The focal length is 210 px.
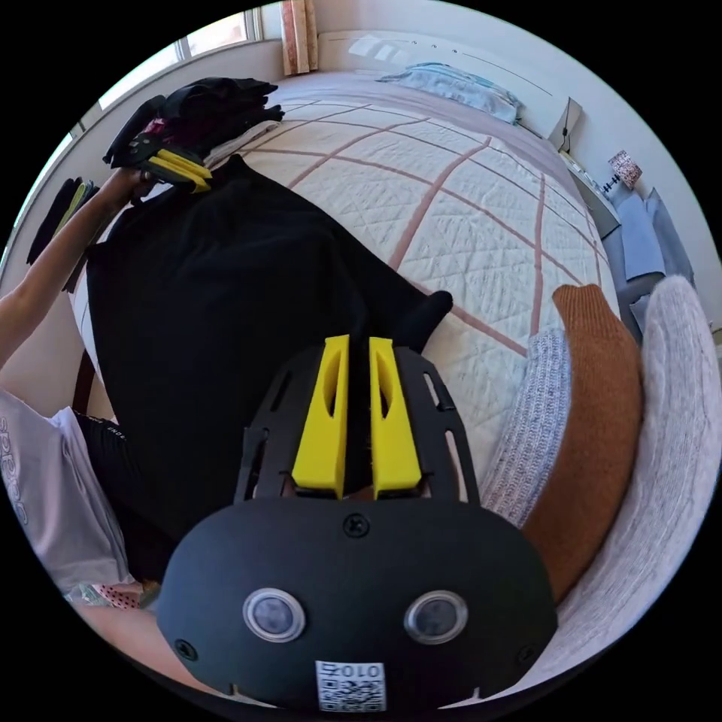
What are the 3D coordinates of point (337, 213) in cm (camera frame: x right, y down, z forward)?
(-3.1, -19.2, 22.0)

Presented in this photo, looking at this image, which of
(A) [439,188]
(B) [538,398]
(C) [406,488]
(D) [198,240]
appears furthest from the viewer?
(A) [439,188]

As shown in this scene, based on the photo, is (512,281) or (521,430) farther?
(512,281)

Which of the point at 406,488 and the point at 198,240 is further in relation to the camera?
the point at 198,240

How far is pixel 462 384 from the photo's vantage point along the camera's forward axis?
18.9 centimetres

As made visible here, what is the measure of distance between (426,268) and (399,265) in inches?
1.22

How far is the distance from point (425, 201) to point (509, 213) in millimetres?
163

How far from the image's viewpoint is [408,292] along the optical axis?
20.3 centimetres

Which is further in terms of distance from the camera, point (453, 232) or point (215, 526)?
point (453, 232)

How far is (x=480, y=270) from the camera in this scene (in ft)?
0.709

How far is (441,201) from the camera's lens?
0.773 feet

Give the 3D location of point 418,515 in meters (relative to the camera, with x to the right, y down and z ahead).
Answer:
(0.015, 0.039, 0.047)

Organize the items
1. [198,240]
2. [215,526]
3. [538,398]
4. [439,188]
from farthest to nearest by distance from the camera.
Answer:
[439,188] → [198,240] → [538,398] → [215,526]

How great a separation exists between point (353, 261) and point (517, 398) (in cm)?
21.3

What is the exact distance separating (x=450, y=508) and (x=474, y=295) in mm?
226

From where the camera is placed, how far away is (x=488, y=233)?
9.02 inches

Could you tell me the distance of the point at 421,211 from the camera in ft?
0.749

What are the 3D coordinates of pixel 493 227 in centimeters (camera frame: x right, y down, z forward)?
(19.3, -20.8, 23.3)

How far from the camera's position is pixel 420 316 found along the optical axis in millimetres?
191

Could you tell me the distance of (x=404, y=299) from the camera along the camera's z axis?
201 millimetres

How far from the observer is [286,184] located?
231 millimetres

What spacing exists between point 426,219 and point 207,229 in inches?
11.16

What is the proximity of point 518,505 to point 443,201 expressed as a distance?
1.205 ft
